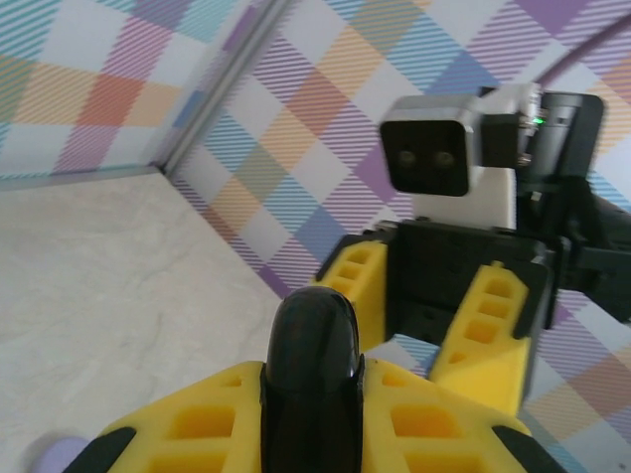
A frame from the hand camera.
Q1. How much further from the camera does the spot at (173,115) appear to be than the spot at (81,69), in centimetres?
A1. 23.6 cm.

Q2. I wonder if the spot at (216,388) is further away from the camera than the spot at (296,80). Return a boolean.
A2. False

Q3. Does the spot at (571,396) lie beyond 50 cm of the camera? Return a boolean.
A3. True

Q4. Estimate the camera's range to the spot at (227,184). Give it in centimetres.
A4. 80.6 cm.

